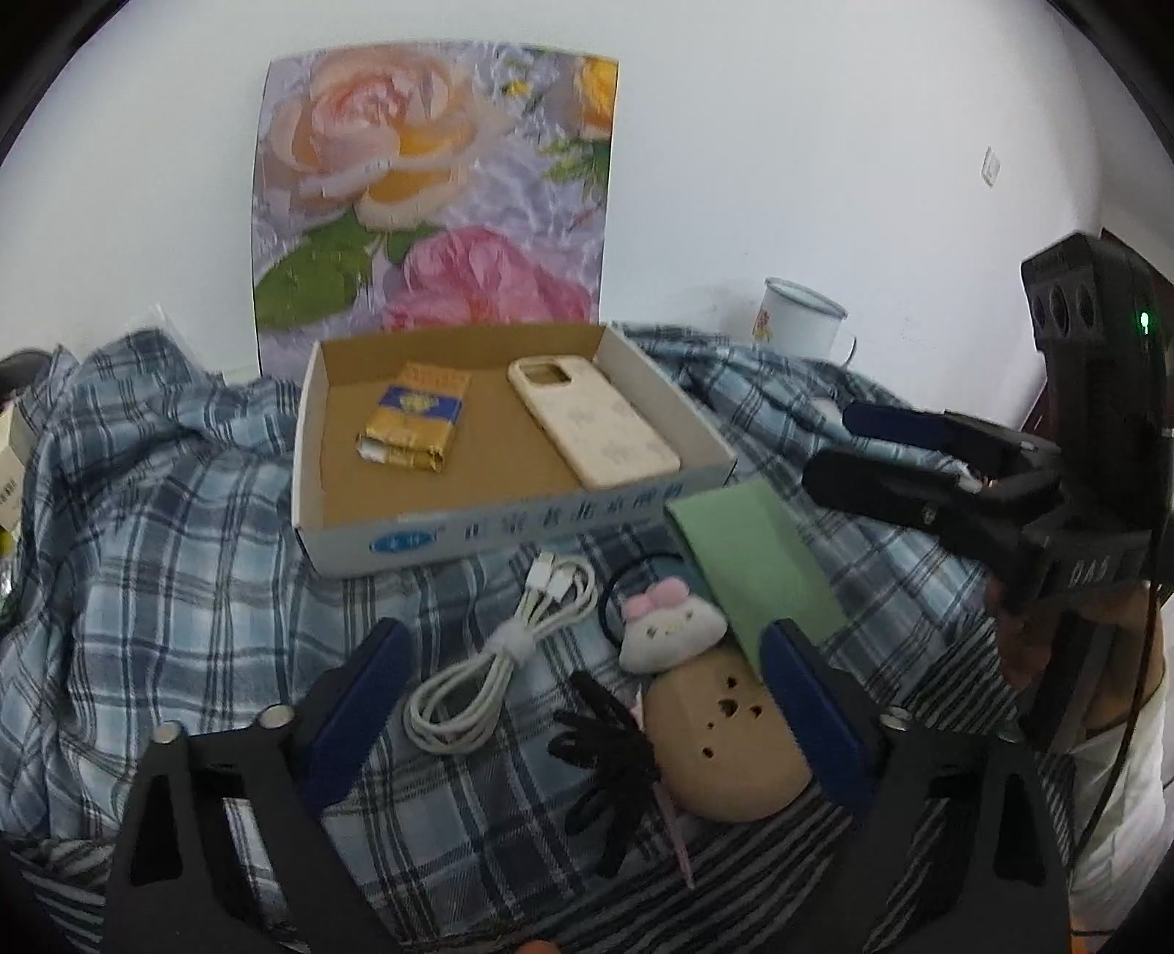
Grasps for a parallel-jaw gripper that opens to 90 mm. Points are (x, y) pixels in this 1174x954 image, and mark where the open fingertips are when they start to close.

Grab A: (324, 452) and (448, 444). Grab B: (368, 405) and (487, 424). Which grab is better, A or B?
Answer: B

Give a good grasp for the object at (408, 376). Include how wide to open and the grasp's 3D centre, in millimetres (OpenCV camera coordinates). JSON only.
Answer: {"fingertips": [[364, 420], [483, 412]], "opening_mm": 80, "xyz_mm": [-106, -52, 276]}

